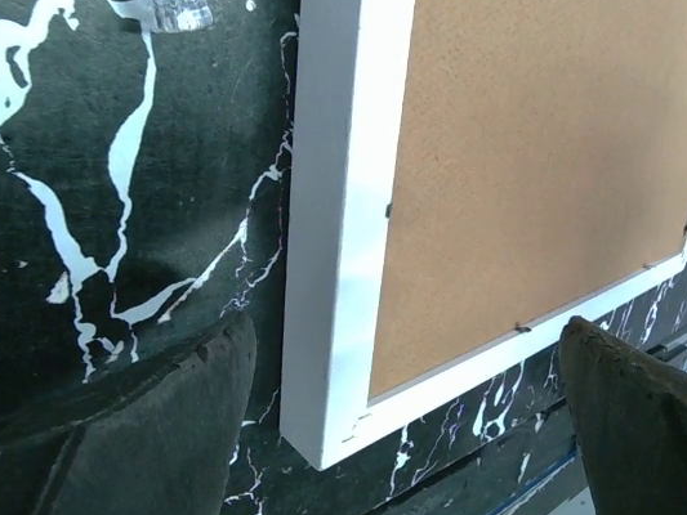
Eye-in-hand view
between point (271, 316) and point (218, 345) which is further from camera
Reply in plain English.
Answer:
My answer is point (271, 316).
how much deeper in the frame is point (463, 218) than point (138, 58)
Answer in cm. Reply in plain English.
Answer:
Point (463, 218) is 6.7 centimeters farther back.
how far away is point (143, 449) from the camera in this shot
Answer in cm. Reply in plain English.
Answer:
Close to 9.1 centimeters.
